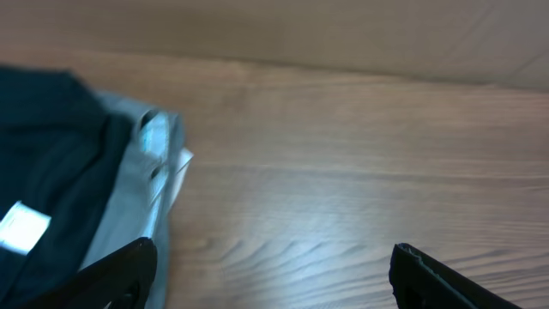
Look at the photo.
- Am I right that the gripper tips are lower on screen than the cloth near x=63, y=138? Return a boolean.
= True
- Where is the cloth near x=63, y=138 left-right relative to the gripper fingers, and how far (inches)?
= left 6.4
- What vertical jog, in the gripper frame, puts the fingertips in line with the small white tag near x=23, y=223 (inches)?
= down 2.7
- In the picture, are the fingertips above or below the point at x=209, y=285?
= Above
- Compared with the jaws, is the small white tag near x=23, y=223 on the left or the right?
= left
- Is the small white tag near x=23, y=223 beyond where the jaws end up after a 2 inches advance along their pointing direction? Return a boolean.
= True
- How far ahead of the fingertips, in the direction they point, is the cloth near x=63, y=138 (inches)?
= 4.9
